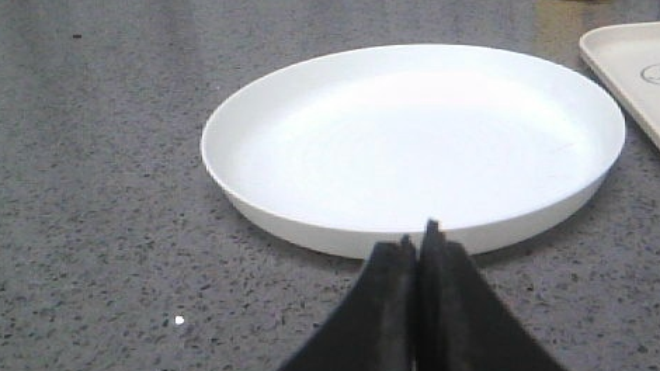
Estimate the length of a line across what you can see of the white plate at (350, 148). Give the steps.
True size ≈ 17.2 cm
Edge pixels: (204, 159), (624, 140)
Size in pixels = √((624 − 204)² + (159 − 140)²) = 420 px
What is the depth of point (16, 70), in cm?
44.2
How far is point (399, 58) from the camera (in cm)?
40.1
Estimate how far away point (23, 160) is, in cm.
32.9
